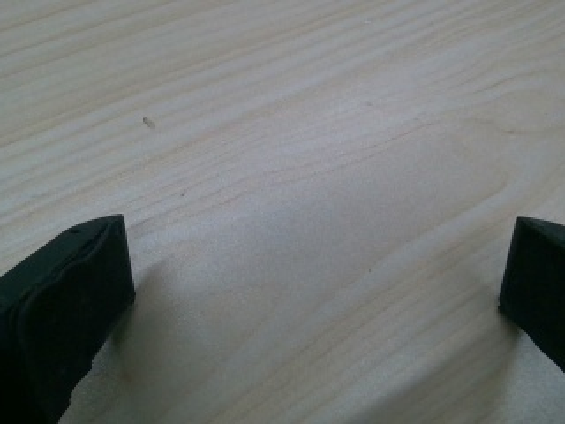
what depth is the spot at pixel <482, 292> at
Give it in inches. 3.8 in.
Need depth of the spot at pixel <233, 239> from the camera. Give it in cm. 10.3 cm.
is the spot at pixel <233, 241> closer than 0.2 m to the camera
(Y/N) Y.
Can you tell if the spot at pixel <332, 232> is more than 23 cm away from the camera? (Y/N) N.
